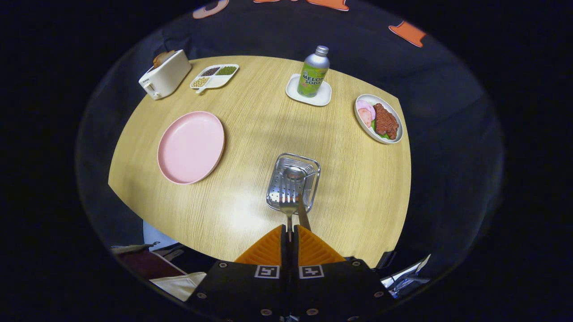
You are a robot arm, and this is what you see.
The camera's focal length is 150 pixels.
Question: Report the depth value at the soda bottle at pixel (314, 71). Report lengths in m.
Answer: Roughly 0.269 m from the viewpoint.

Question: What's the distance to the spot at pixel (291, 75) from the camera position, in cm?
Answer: I'd say 40.3 cm.

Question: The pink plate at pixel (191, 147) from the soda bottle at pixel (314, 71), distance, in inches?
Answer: The distance is about 14.4 in.

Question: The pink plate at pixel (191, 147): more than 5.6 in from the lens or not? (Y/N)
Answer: Y.

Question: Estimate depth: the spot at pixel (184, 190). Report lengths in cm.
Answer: Estimated at 28.7 cm.

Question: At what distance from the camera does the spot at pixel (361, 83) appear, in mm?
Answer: Approximately 442 mm.

